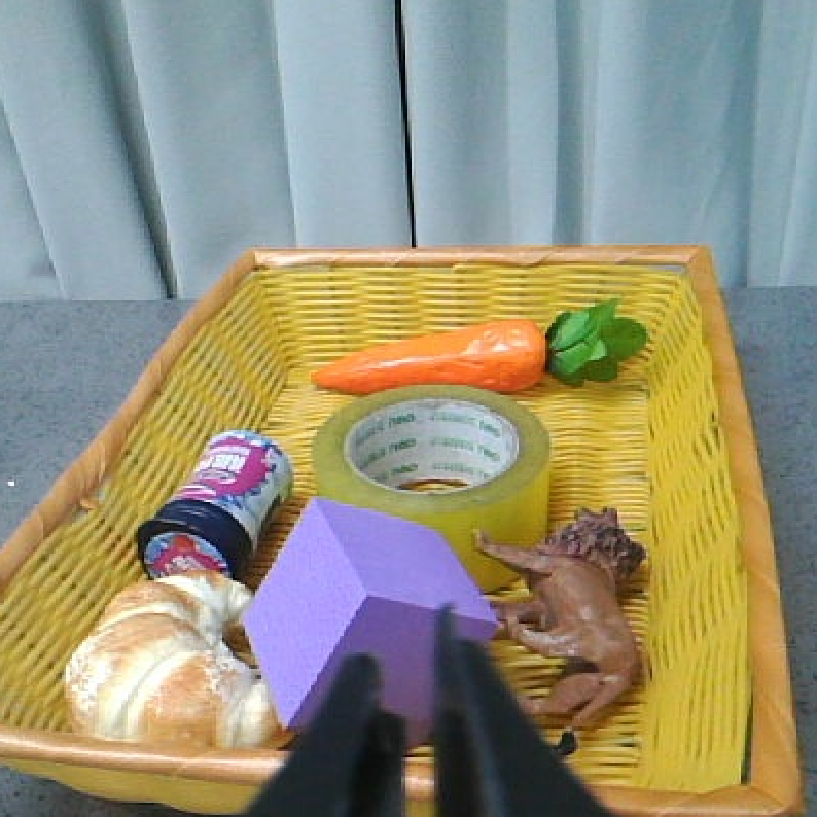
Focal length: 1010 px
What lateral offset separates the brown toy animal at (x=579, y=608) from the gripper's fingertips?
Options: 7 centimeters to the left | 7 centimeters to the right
7 centimeters to the right
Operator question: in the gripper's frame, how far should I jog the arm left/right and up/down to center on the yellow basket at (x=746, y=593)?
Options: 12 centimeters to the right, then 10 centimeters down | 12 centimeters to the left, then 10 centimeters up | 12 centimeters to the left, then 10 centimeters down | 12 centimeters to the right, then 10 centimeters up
12 centimeters to the right, then 10 centimeters down
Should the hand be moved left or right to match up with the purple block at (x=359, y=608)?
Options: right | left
left
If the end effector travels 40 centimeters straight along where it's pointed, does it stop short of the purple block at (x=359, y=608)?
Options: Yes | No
No
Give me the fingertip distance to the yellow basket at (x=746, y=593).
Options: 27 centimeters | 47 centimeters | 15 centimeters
27 centimeters
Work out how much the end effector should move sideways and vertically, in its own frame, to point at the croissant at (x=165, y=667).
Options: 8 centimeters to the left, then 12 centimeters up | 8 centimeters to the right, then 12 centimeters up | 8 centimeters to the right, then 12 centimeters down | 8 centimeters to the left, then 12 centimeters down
8 centimeters to the left, then 12 centimeters down
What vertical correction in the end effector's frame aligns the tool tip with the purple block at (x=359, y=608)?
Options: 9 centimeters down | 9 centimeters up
9 centimeters down
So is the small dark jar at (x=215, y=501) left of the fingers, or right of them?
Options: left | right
left
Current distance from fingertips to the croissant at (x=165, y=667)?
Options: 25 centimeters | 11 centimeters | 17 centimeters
25 centimeters
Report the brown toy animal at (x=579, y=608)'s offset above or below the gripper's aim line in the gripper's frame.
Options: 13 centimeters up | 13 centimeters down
13 centimeters down
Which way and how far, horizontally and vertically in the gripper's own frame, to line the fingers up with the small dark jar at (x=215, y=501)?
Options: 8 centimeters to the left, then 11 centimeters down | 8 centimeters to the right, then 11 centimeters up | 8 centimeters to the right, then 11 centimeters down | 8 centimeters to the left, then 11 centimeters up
8 centimeters to the left, then 11 centimeters down
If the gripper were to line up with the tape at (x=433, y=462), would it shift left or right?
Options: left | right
right
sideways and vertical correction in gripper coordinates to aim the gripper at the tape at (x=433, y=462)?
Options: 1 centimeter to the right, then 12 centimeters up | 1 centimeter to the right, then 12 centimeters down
1 centimeter to the right, then 12 centimeters down
